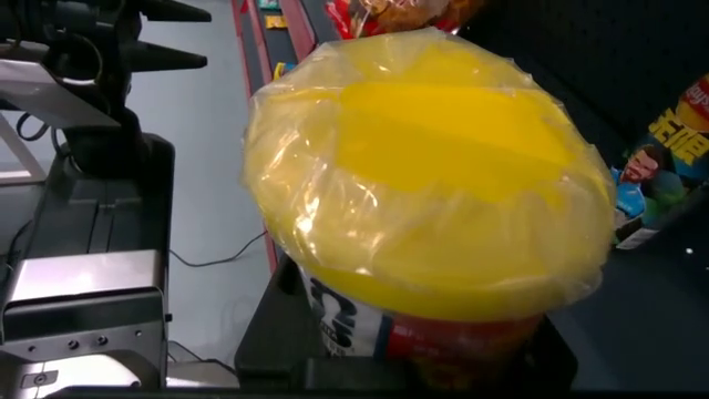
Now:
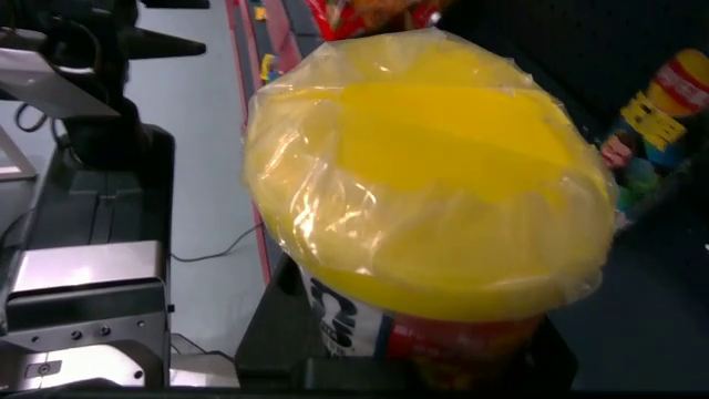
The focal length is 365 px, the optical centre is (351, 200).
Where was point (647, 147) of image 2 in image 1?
[675, 162]
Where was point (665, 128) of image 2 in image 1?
[694, 144]
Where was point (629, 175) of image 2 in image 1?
[657, 187]
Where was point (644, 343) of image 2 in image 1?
[672, 360]
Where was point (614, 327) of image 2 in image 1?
[641, 343]
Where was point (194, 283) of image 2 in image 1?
[199, 288]
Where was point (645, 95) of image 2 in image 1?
[674, 113]
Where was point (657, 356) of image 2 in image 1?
[686, 374]
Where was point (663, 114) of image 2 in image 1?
[692, 131]
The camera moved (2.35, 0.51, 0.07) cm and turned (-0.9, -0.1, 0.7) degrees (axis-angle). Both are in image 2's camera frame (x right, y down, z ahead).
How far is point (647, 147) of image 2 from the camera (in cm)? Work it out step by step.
In image 1: (675, 162)
Lens distortion: small
Without the rotation = (675, 162) rotated by (0.9, 0.1, -0.7) degrees = (676, 152)
Parallax in x = 676 - 647 = 29 px
Pixels from centre = 676 - 351 = 325 px
Depth = (focal length * move right - pixels from centre * move ahead) / parallax = (365 * 2.35 - 325 * 0.07) / 29 = (857.75 - 22.75) / 29 = 835 / 29 = 28.8 cm
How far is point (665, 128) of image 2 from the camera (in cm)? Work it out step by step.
In image 1: (694, 144)
Lens distortion: small
Without the rotation = (694, 144) rotated by (0.9, 0.1, -0.7) degrees = (695, 134)
Parallax in x = 695 - 665 = 30 px
Pixels from centre = 695 - 351 = 344 px
Depth = (focal length * move right - pixels from centre * move ahead) / parallax = (365 * 2.35 - 344 * 0.07) / 30 = (857.75 - 24.08) / 30 = 833.67 / 30 = 27.8 cm
